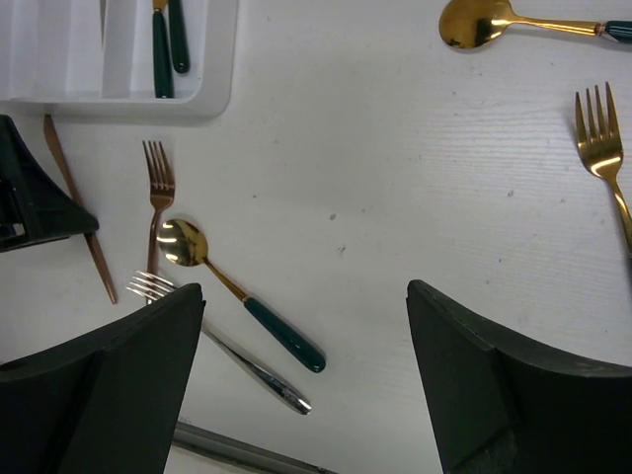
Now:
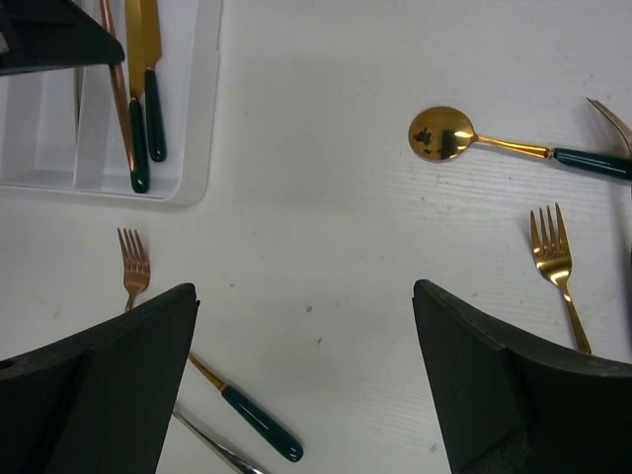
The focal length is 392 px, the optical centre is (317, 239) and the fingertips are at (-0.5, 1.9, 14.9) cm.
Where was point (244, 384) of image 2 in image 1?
[265, 295]
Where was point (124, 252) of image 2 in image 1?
[150, 167]
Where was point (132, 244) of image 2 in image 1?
[157, 159]
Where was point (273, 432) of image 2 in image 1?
[295, 343]
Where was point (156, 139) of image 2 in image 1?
[179, 52]
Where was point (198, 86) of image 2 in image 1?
out of view
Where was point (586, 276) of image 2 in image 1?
out of view
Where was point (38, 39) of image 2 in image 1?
out of view
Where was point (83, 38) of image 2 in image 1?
out of view
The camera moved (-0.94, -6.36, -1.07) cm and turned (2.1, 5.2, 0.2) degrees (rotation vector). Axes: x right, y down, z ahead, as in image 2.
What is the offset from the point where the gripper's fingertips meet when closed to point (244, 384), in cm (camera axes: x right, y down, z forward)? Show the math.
In image 1: (265, 295)
Lens distortion: small
With the camera's turn undone = (265, 295) rotated by (-2.1, -5.2, -0.2) degrees = (228, 311)
Shift in y = 311 − 384 = -73 px
Pixels from centre = 311 − 239 = 72 px
Depth = (focal length × move down − pixels from centre × move ahead) / shift = (392 × (-6.36) − 72 × (-1.07)) / (-73) = (-2493.12 − (-77.04)) / (-73) = -2416.08 / (-73) = 33.1 cm
Right of the camera = (x − centre x) × depth / focal length = (244 − 317) × 33.1 / 392 = -6.2 cm
Down from the camera = (y − centre y) × depth / focal length = (384 − 239) × 33.1 / 392 = 12.2 cm
Offset = (right, down, depth) − fingertips = (-6.2, 12.2, 33.1) − (-0.5, 1.9, 14.9) = (-5.7, 10.3, 18.2) cm
Would the fingertips close on that exact spot? no
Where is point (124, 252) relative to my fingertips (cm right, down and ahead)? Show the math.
In image 1: (150, 167)
Lens distortion: small
With the camera's turn undone = (150, 167) rotated by (-2.1, -5.2, -0.2) degrees = (107, 180)
Shift in y = 180 − 252 = -72 px
Pixels from centre = 180 − 239 = -59 px
Depth = (focal length × move down − pixels from centre × move ahead) / shift = (392 × (-6.36) − (-59) × (-1.07)) / (-72) = (-2493.12 − 63.13) / (-72) = -2556.25 / (-72) = 35.5 cm
Right of the camera ≈ -17.6 cm
Down from the camera ≈ 1.1 cm
Offset = (right, down, depth) − fingertips = (-17.6, 1.1, 35.5) − (-0.5, 1.9, 14.9) = (-17.1, -0.8, 20.6) cm
Would the fingertips close on that exact spot? no
